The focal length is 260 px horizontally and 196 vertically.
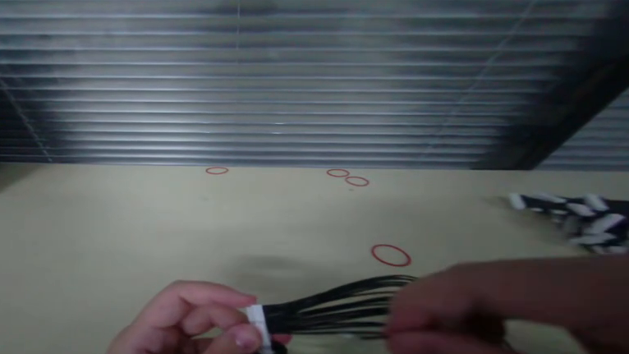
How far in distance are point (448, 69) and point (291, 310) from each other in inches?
20.21

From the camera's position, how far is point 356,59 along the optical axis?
1.480 ft

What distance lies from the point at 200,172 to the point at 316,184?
0.20m

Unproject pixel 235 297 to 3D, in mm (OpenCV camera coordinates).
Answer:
(-38, 82, 121)

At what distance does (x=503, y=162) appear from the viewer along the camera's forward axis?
0.61 meters

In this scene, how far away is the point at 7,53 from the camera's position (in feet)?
0.94

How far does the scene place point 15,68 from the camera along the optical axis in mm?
300

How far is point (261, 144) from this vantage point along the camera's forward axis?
473 mm

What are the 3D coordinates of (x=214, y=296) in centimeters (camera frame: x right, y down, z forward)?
(-4.9, 8.2, 11.8)

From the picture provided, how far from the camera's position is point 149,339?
9.6cm

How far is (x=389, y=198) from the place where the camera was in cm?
43.4

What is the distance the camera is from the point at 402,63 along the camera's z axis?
0.48 meters

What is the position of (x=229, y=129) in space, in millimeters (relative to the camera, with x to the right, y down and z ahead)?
(-146, -111, 448)

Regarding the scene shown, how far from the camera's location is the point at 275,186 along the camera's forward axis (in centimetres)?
42.2
